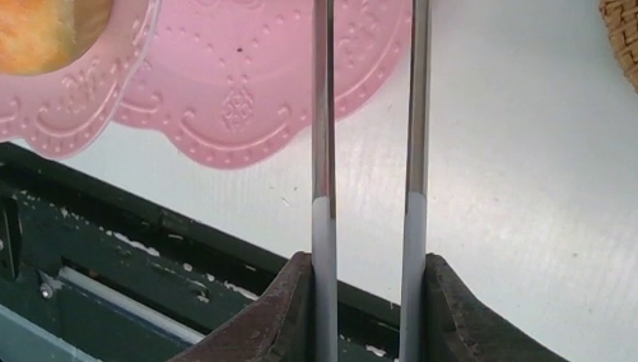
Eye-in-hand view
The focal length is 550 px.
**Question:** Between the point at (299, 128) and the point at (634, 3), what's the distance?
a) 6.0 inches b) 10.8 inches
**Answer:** a

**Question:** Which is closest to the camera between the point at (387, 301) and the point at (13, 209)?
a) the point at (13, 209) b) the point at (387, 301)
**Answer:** b

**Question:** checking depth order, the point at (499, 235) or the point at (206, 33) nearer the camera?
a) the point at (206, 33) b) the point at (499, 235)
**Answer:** b

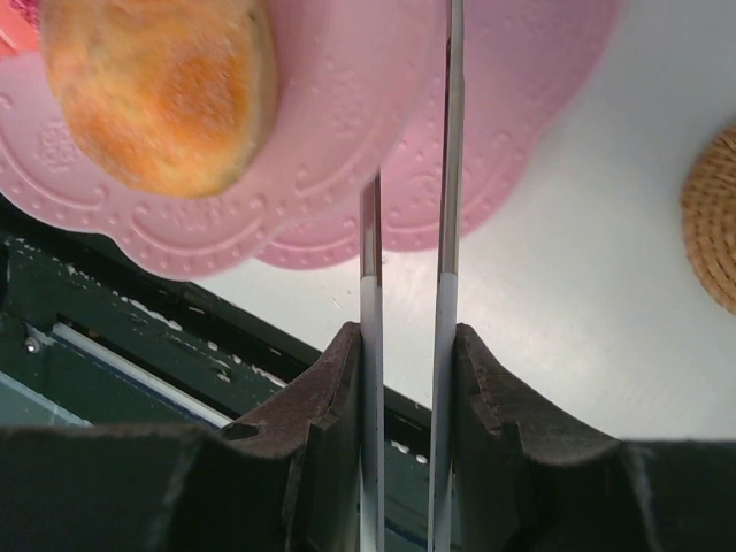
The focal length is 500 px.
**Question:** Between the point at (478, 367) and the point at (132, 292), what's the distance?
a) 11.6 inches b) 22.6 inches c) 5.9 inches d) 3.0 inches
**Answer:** a

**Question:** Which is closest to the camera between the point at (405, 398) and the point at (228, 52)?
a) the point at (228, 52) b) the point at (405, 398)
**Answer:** a

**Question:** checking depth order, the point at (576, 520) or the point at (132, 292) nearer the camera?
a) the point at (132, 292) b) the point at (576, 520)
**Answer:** b

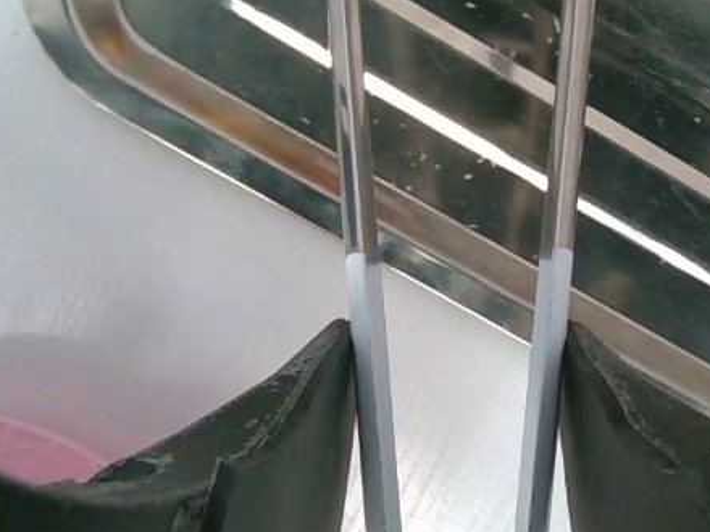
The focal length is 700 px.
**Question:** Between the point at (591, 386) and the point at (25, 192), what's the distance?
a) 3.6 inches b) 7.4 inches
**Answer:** b

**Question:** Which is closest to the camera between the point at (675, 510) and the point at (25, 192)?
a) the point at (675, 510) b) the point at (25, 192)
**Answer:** a

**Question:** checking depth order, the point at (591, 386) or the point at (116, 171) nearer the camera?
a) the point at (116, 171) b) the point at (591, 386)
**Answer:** b

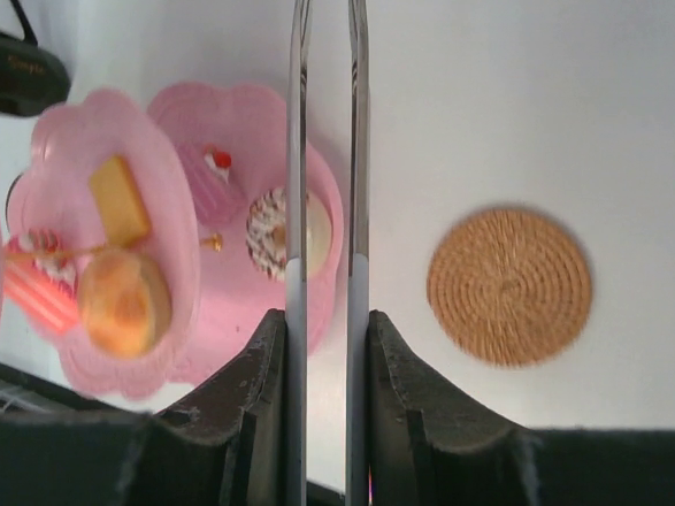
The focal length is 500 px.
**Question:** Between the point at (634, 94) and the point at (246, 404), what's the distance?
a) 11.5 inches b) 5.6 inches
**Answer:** a

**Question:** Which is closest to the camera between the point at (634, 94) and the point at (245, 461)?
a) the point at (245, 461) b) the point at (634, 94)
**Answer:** a

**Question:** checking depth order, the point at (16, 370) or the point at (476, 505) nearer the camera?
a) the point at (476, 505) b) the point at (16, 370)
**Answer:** a

